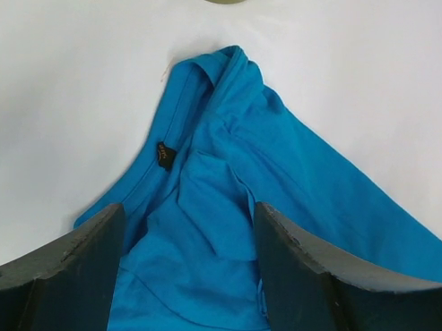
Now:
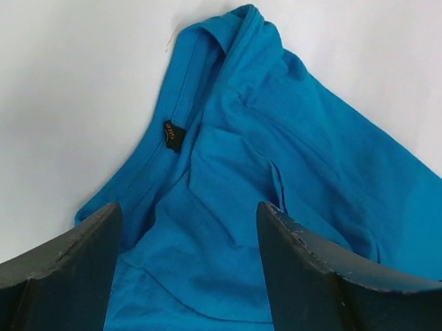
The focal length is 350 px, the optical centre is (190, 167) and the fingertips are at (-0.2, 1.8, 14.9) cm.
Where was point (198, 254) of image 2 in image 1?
[184, 263]
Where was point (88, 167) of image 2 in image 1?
[87, 176]
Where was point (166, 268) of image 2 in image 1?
[155, 275]
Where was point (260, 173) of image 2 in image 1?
[239, 193]
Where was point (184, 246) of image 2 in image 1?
[172, 255]
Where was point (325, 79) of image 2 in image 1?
[299, 113]
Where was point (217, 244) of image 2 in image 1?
[200, 255]
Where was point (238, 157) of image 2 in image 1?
[221, 178]
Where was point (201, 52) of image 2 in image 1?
[192, 84]
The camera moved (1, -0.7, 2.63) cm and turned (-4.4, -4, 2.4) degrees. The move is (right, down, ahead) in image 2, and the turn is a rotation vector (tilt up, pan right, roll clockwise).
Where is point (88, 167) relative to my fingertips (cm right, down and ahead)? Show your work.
In image 1: (87, 176)
Lens distortion: small
With the camera's turn undone = (87, 176) rotated by (4.4, 4, -2.4) degrees = (113, 153)
Shift in x = 113 - 88 = 25 px
Pixels from centre = 113 - 190 = -77 px
Depth = (focal length × move right - pixels from centre × move ahead) / shift = (350 × 1 - (-77) × 2.63) / 25 = (350 - (-202.51)) / 25 = 552.51 / 25 = 22.1 cm
Right of the camera = (x - centre x) × depth / focal length = (88 - 190) × 22.1 / 350 = -6.4 cm
Down from the camera = (y - centre y) × depth / focal length = (167 - 167) × 22.1 / 350 = 0.0 cm
From the fingertips = (right, down, depth) - fingertips = (-6.4, 0.0, 22.1) - (-0.2, 1.8, 14.9) = (-6.2, -1.8, 7.2) cm
Between the fingers? no
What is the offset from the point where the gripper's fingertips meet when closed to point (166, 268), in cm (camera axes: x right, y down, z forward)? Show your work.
In image 1: (155, 275)
Lens distortion: small
With the camera's turn undone = (155, 275) rotated by (4.4, 4, -2.4) degrees = (184, 247)
Shift in y = 247 - 268 = -21 px
Pixels from centre = 247 - 167 = 80 px
Depth = (focal length × move down - pixels from centre × move ahead) / shift = (350 × (-0.7) - 80 × 2.63) / (-21) = (-245 - 210.4) / (-21) = -455.4 / (-21) = 21.7 cm
Right of the camera = (x - centre x) × depth / focal length = (166 - 190) × 21.7 / 350 = -1.5 cm
Down from the camera = (y - centre y) × depth / focal length = (268 - 167) × 21.7 / 350 = 6.3 cm
From the fingertips = (right, down, depth) - fingertips = (-1.5, 6.3, 21.7) - (-0.2, 1.8, 14.9) = (-1.3, 4.5, 6.8) cm
Between the fingers? no
